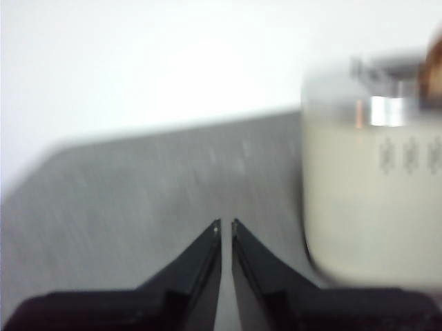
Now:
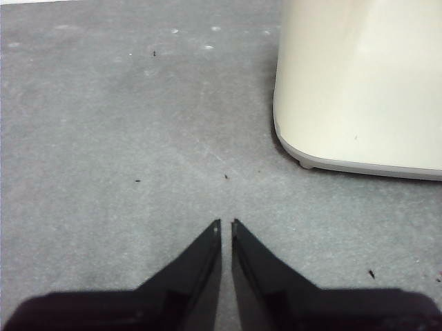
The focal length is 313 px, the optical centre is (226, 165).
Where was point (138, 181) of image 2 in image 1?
hidden
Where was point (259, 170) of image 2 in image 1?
hidden
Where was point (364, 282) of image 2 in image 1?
out of view
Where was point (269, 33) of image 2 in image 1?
[295, 155]
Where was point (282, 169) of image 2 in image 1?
hidden
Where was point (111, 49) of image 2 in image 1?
[164, 179]
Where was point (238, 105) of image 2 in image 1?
[274, 224]
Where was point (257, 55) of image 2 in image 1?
[286, 175]
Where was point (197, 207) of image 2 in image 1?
out of view
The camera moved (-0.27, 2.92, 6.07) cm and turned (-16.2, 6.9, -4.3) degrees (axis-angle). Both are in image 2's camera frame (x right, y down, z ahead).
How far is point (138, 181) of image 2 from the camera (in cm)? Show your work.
Same point in image 1: hidden, so can't triangulate
Depth by eye ≈ 25.8 cm
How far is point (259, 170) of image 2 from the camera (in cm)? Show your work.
Same point in image 1: hidden, so can't triangulate
Depth by eye ≈ 26.2 cm
